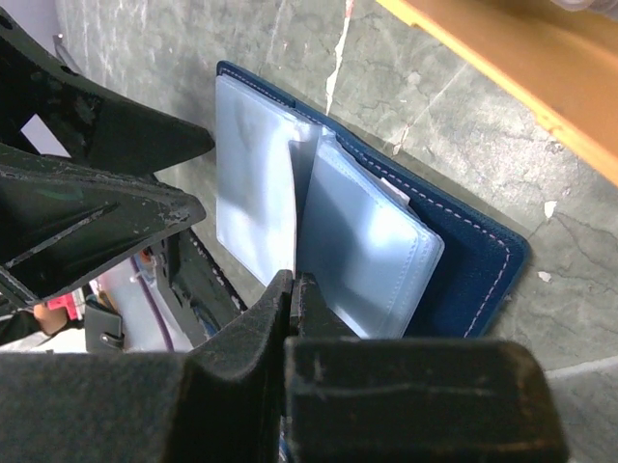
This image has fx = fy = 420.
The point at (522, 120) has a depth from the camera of 9.9 centimetres.
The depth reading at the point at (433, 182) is 12.5 centimetres.
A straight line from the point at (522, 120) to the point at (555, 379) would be 6.8 centimetres long.
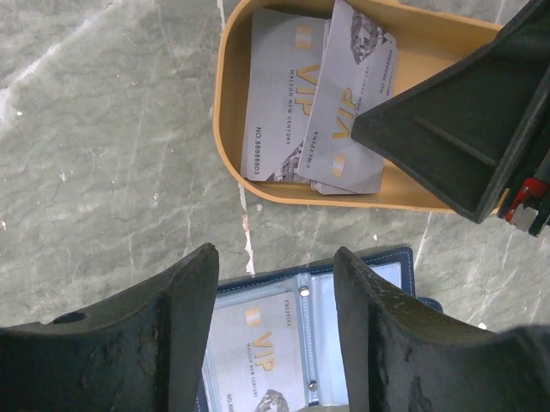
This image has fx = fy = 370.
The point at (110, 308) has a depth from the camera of 8.4 centimetres.
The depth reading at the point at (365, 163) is 20.1 centimetres.
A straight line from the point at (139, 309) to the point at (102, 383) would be 2.3 centimetres long.
